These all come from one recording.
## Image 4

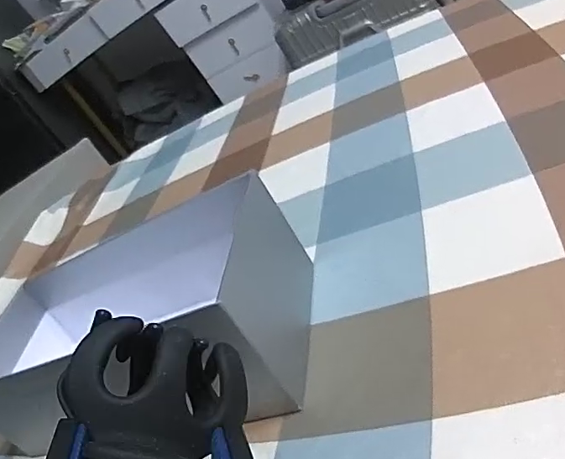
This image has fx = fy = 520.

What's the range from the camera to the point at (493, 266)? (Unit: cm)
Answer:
21 cm
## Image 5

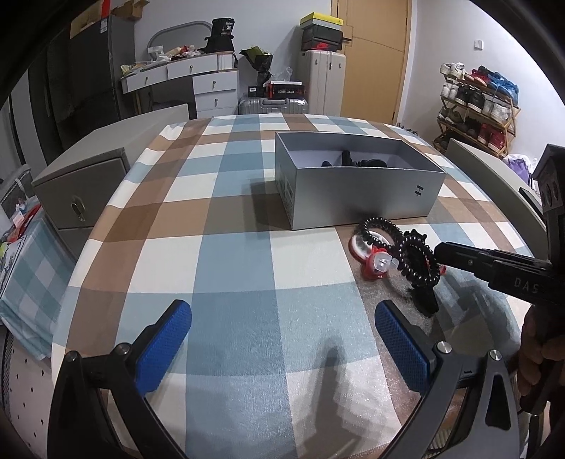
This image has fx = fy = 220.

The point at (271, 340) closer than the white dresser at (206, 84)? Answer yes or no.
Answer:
yes
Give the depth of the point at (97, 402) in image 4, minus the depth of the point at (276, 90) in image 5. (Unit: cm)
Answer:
-108 cm
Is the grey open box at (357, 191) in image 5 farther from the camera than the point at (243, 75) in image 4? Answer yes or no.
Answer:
no
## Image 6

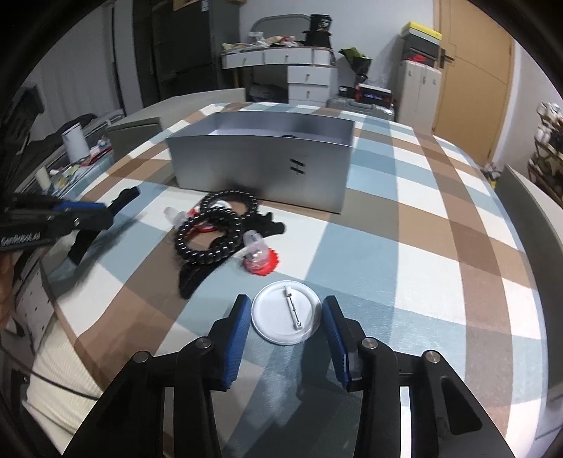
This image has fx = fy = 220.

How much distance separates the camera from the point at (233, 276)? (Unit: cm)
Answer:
14 cm
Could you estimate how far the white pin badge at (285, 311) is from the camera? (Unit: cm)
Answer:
12 cm
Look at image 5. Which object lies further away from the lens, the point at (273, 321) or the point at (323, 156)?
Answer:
the point at (323, 156)
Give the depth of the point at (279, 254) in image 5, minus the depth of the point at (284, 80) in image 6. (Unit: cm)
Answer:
-148 cm
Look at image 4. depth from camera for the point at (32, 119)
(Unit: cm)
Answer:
192 cm
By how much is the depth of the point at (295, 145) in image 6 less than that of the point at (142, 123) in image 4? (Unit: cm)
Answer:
191 cm
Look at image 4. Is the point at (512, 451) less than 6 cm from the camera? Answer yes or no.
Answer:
no
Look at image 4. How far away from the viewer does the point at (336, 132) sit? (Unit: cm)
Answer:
40 cm
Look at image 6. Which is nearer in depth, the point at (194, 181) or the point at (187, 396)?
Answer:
the point at (187, 396)
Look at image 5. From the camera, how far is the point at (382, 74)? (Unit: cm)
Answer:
162 cm
